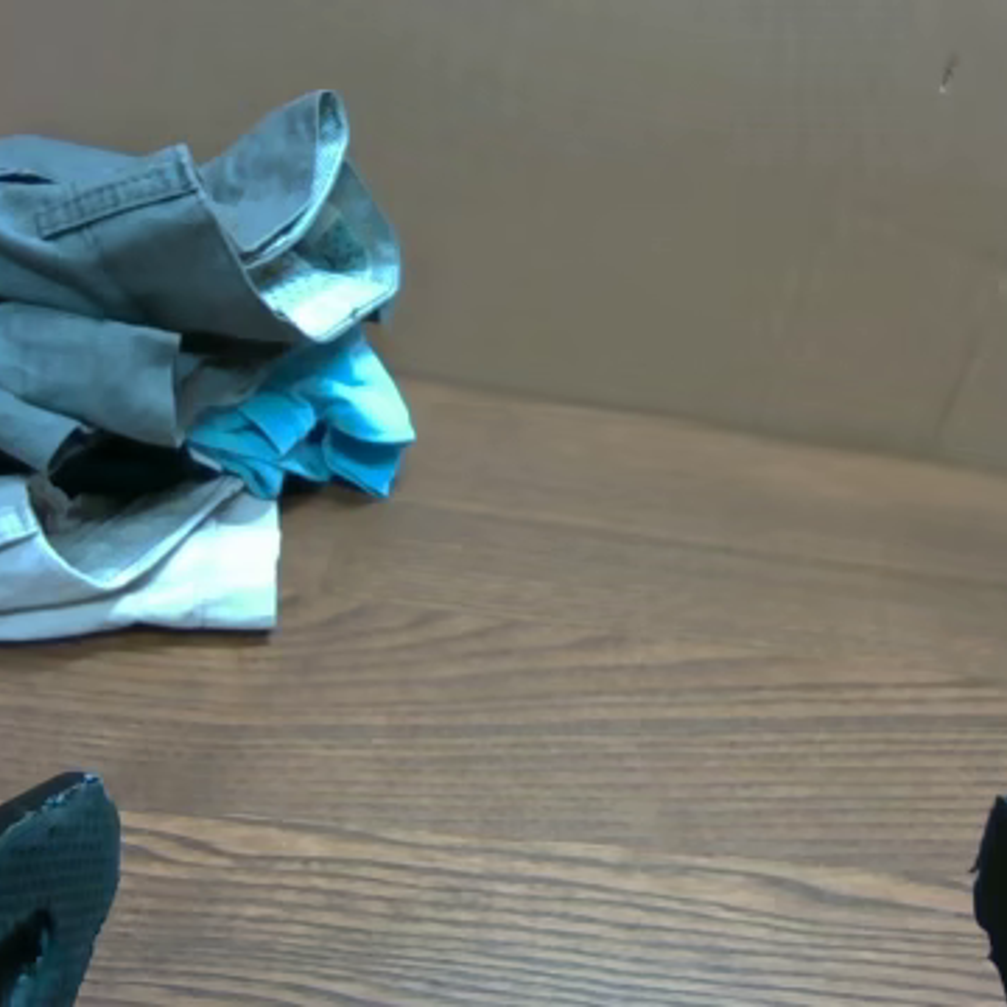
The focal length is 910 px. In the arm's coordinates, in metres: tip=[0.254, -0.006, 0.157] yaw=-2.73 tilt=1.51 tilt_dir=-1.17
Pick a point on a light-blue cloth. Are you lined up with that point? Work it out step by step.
Light-blue cloth: pixel (317, 429)
Where the gripper would land if it went straight down: below the picture
Error right in the picture ≈ -0.089 m
Error up in the picture ≈ 0.334 m
Picture right, in the arm's axes = (cos(yaw), sin(yaw)) = (cos(-2.73), sin(-2.73)) = (-0.916, -0.400)
Picture up, in the arm's axes = (-sin(yaw), cos(yaw)) = (0.400, -0.916)
Move = error right × picture right + error up × picture up = -0.089 × (-0.916, -0.400) + 0.334 × (0.400, -0.916) = (0.215, -0.270) m
Goal = tip + move = (0.254, -0.006) + (0.215, -0.270) = (0.469, -0.276) m
Length of the move = √(0.215² + (-0.270)²) = 0.345 m
Lined up (within 0.02 m)? 0.345 ≥ 0.02, so no
